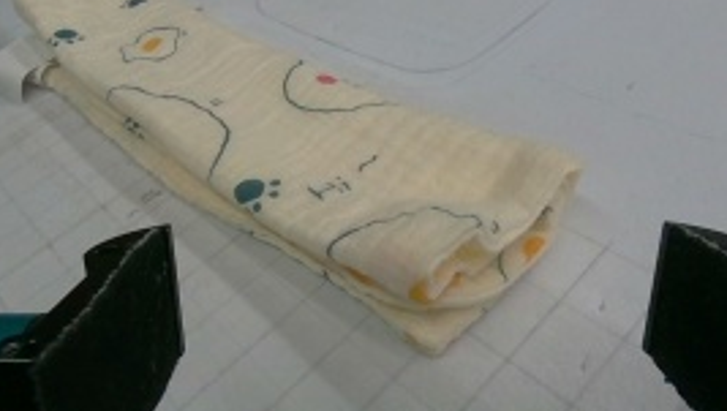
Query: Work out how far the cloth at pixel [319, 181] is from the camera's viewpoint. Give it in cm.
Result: 18.8 cm
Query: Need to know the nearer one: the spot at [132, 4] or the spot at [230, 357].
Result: the spot at [230, 357]
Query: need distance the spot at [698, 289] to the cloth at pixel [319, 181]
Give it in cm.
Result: 12.0 cm
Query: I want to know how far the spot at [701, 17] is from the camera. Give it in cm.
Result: 24.4 cm
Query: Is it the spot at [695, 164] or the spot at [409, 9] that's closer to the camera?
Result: the spot at [695, 164]
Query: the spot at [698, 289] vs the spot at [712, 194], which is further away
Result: the spot at [712, 194]
